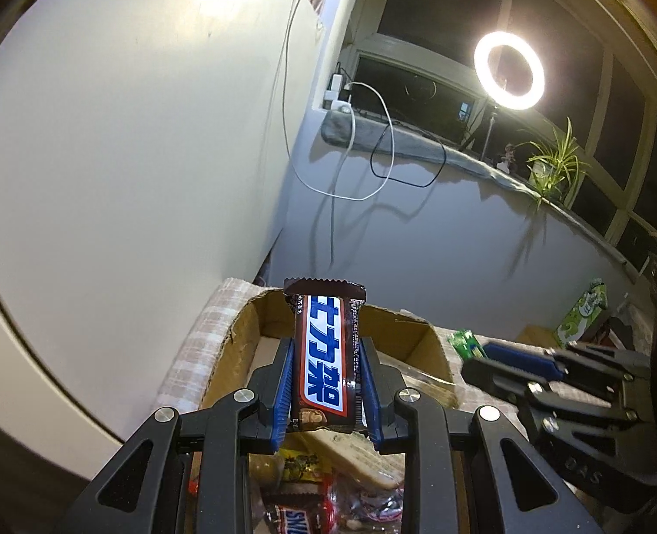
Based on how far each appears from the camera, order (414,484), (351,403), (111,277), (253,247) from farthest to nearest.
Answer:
(253,247)
(111,277)
(351,403)
(414,484)

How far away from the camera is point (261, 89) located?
256mm

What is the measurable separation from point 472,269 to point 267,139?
654 mm

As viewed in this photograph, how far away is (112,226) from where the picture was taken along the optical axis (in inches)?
4.34

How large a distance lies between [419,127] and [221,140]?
1257mm

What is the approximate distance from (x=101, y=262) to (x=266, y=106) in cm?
27.9

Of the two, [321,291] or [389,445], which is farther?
[321,291]

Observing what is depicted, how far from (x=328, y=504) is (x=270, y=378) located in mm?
123

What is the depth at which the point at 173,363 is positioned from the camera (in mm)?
209

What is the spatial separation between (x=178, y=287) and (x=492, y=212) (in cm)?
71.5

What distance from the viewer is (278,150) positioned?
1.408 ft

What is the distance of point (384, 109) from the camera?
1.15 metres

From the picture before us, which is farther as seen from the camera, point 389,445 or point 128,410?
point 128,410

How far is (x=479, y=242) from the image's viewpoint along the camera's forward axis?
659mm

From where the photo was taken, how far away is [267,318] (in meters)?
0.24

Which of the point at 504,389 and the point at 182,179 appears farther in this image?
the point at 182,179

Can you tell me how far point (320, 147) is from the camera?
0.58 m

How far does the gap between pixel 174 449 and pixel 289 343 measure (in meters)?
0.07

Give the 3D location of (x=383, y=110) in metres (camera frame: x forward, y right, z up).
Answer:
(1.152, 0.270, 0.781)

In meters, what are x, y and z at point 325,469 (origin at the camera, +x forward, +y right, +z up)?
(0.149, -0.002, -0.142)

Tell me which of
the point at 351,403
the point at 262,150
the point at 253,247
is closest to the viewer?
the point at 351,403

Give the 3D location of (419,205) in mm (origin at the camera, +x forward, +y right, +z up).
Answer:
(631, 225, 155)

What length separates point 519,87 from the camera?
20.65 inches
